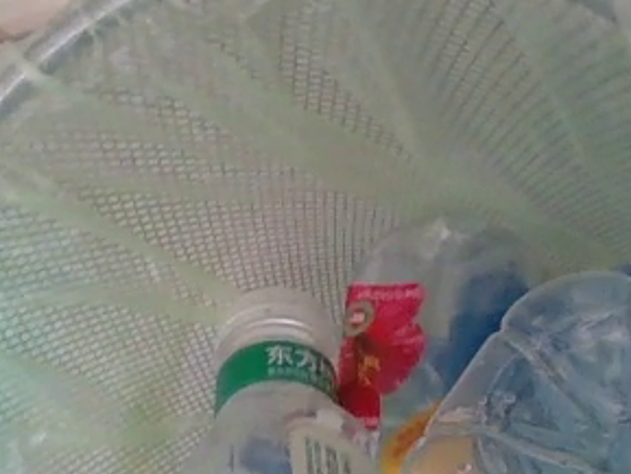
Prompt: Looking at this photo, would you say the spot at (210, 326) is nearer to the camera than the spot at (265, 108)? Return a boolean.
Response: False

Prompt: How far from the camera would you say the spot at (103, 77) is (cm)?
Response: About 20.0 cm.

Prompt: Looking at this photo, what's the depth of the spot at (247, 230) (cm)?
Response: About 26.6 cm.

